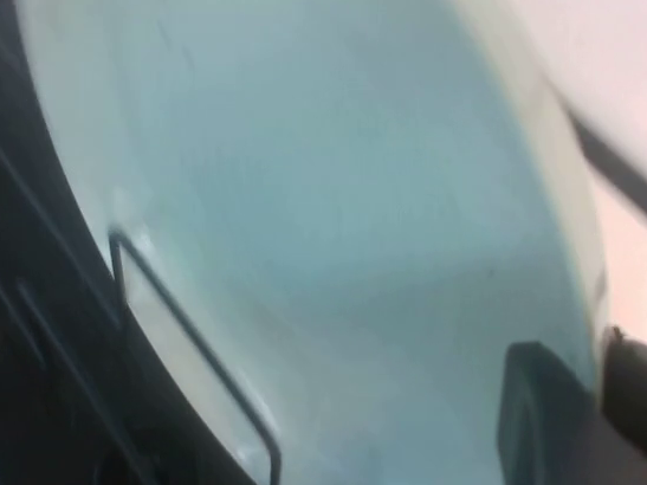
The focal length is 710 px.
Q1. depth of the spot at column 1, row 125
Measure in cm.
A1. Roughly 34.7 cm

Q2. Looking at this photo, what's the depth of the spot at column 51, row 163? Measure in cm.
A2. Roughly 33.9 cm

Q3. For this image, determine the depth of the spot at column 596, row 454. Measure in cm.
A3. Roughly 8.2 cm

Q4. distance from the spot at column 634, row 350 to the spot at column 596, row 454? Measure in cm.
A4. Roughly 3.5 cm

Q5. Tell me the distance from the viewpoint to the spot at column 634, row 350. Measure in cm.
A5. Roughly 11.2 cm

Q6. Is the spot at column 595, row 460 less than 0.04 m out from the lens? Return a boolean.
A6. False

